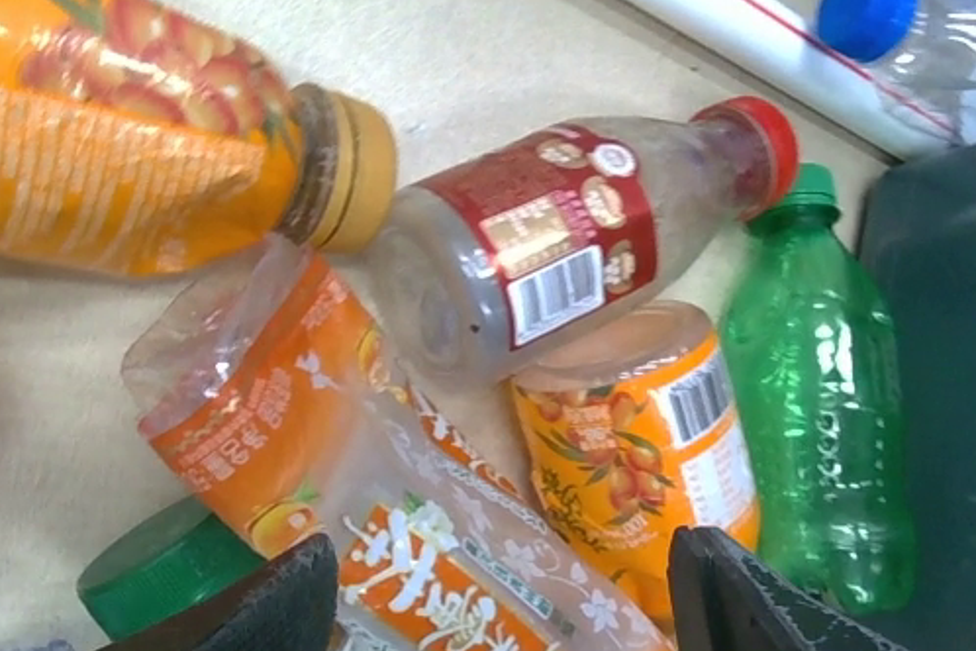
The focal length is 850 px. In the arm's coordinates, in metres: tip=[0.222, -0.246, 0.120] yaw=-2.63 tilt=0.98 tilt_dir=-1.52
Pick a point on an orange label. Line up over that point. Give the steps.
Orange label: pixel (473, 604)
Spot straight below the gripper: (400, 510)
Gap right in the picture: about 0.019 m
Gap up in the picture: about -0.023 m
Picture right, in the arm's axes = (cos(yaw), sin(yaw)) = (cos(-2.63), sin(-2.63)) = (-0.872, -0.490)
Picture up, in the arm's axes = (-sin(yaw), cos(yaw)) = (0.490, -0.872)
Move = gap right * picture right + gap up * picture up = 0.019 * (-0.872, -0.490) + (-0.023) * (0.490, -0.872) = (-0.028, 0.011) m
Goal = tip + move = (0.222, -0.246) + (-0.028, 0.011) = (0.194, -0.235) m
Distance to move = sqrt((-0.028)^2 + 0.011^2) = 0.030 m
Lined up to begin with (within 0.02 m)? 0.030 >= 0.02, so no
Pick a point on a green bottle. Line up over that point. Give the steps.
Green bottle: pixel (826, 399)
Spot straight below the gripper: (400, 510)
Gap right in the picture: about 0.156 m
Gap up in the picture: about 0.027 m
Picture right, in the arm's axes = (cos(yaw), sin(yaw)) = (cos(-2.63), sin(-2.63)) = (-0.872, -0.490)
Picture up, in the arm's axes = (-sin(yaw), cos(yaw)) = (0.490, -0.872)
Move = gap right * picture right + gap up * picture up = 0.156 * (-0.872, -0.490) + 0.027 * (0.490, -0.872) = (-0.123, -0.100) m
Goal = tip + move = (0.222, -0.246) + (-0.123, -0.100) = (0.099, -0.346) m
Distance to move = sqrt((-0.123)^2 + (-0.100)^2) = 0.159 m
Lined up to begin with (within 0.02 m)? 0.159 >= 0.02, so no
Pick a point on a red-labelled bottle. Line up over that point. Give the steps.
Red-labelled bottle: pixel (561, 242)
Spot straight below the gripper: (400, 510)
Gap right in the picture: about 0.046 m
Gap up in the picture: about 0.066 m
Picture right, in the arm's axes = (cos(yaw), sin(yaw)) = (cos(-2.63), sin(-2.63)) = (-0.872, -0.490)
Picture up, in the arm's axes = (-sin(yaw), cos(yaw)) = (0.490, -0.872)
Move = gap right * picture right + gap up * picture up = 0.046 * (-0.872, -0.490) + 0.066 * (0.490, -0.872) = (-0.008, -0.080) m
Goal = tip + move = (0.222, -0.246) + (-0.008, -0.080) = (0.214, -0.326) m
Distance to move = sqrt((-0.008)^2 + (-0.080)^2) = 0.080 m
Lined up to begin with (within 0.02 m)? 0.080 >= 0.02, so no
